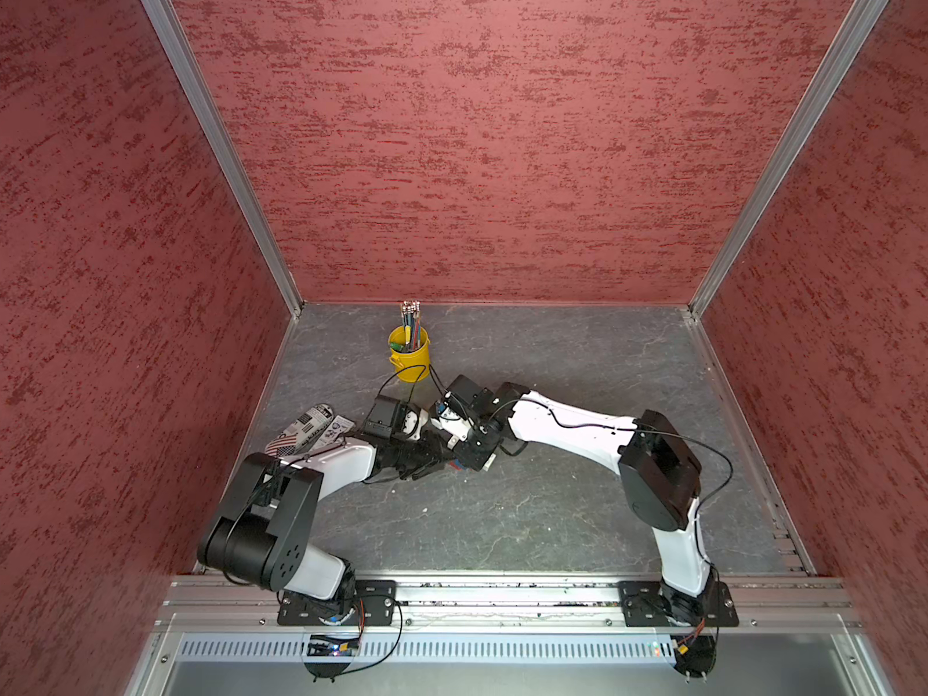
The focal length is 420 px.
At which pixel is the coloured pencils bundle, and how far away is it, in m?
(412, 318), 0.977 m
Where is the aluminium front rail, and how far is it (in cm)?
(431, 606), 76.8 cm
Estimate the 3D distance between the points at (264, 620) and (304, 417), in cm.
39.2
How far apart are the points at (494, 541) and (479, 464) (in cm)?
17.6
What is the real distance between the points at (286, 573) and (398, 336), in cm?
63.6
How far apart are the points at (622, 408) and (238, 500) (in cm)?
83.6
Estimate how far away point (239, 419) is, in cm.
99.0
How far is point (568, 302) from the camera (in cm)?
126.7
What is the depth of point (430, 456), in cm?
80.4
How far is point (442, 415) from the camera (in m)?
0.802
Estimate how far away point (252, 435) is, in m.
1.023
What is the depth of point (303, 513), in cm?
46.1
